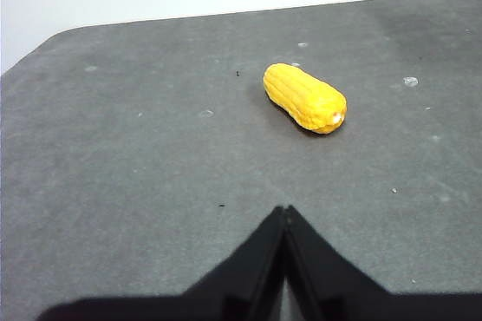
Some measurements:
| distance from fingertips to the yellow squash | 23.6 cm. |
